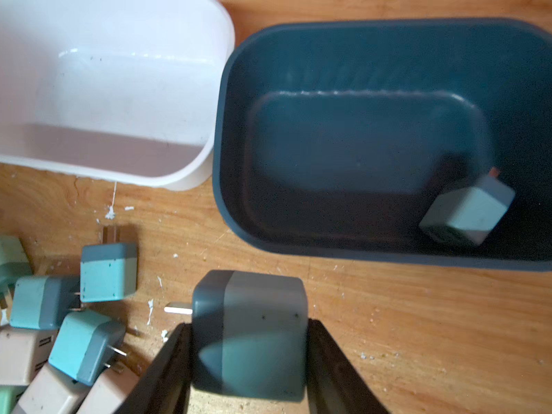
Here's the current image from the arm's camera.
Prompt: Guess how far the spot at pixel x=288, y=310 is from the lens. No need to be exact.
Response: It's roughly 3 inches from the lens.

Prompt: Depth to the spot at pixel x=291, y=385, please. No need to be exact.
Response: The camera is 3 inches from the spot at pixel x=291, y=385.

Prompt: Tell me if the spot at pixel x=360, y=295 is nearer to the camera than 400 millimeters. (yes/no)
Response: yes

